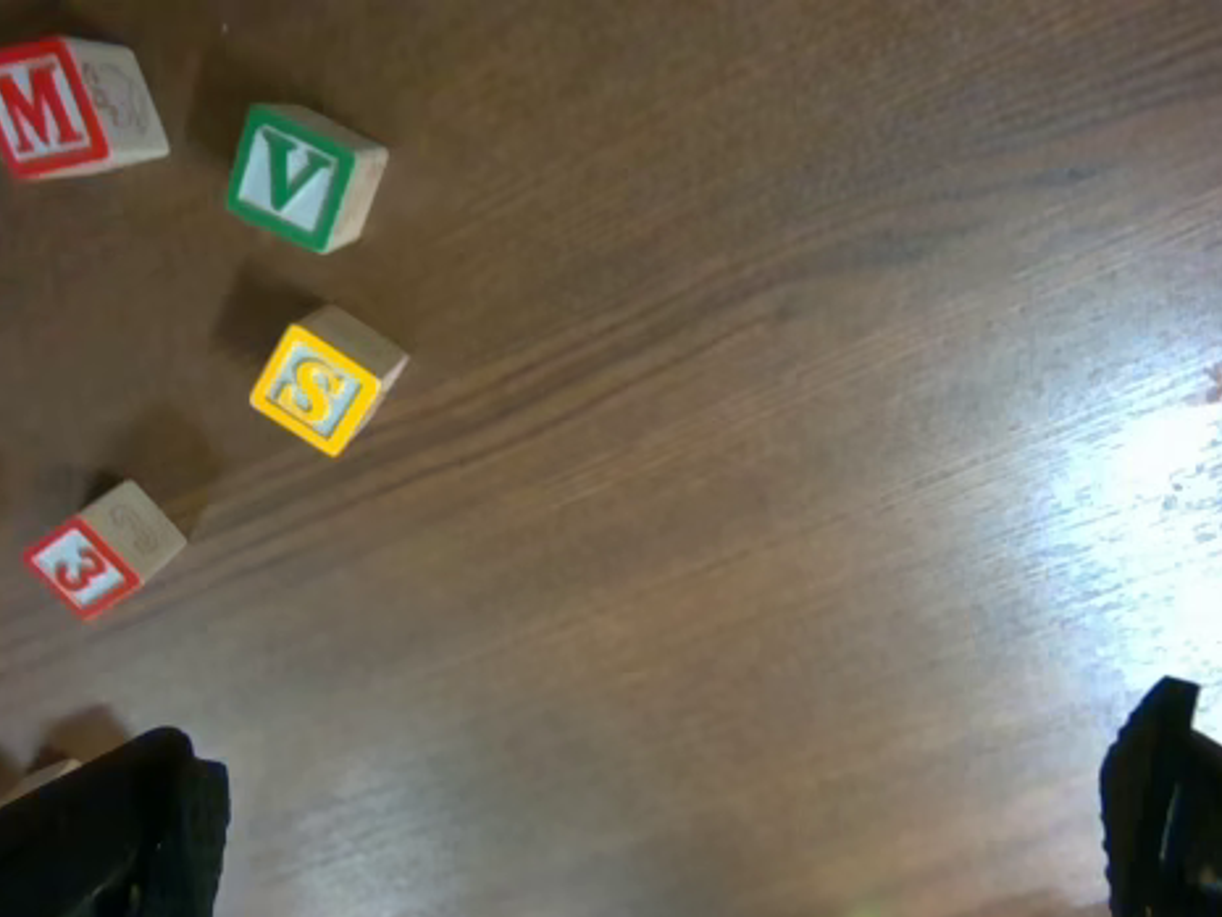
Would you mind estimating how wide the yellow-faced cube at (332,369) is?
[1] 0.8 inches
[2] 3.2 inches
[3] 1.3 inches
[4] 2.0 inches
3
How far does the green-faced cube at (308,169) lie from the point of view of this shot?
[1] 4.4 inches
[2] 8.9 inches
2
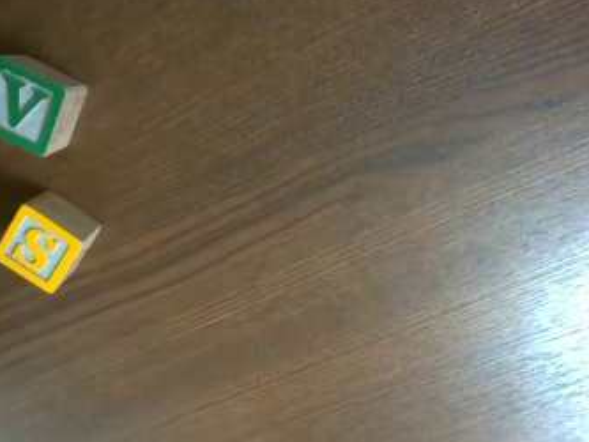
How far does the yellow-faced cube at (52,230) lie from the point of view of this shot?
[1] 4.7 inches
[2] 9.7 inches
[3] 2.3 inches
2
